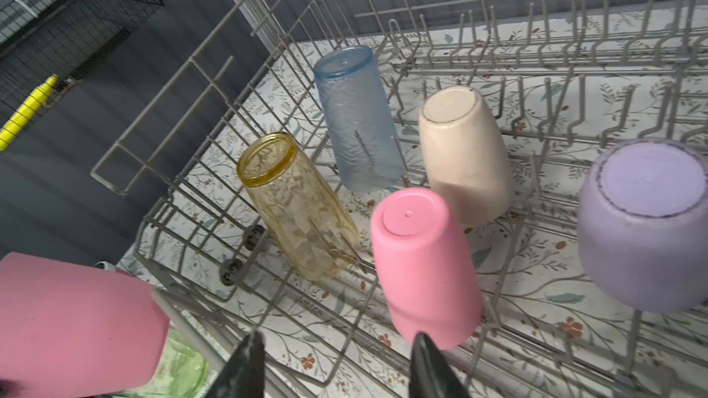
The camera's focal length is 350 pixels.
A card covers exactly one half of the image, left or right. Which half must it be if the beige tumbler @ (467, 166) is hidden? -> right
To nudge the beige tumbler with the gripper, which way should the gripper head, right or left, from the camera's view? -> right
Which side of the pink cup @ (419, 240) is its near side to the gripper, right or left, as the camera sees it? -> left
